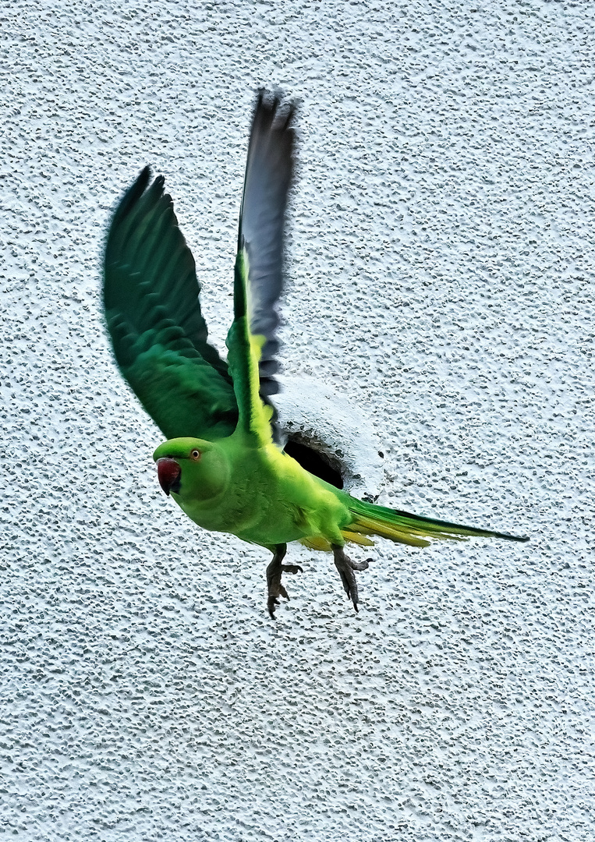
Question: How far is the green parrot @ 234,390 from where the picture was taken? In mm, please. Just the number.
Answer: 792

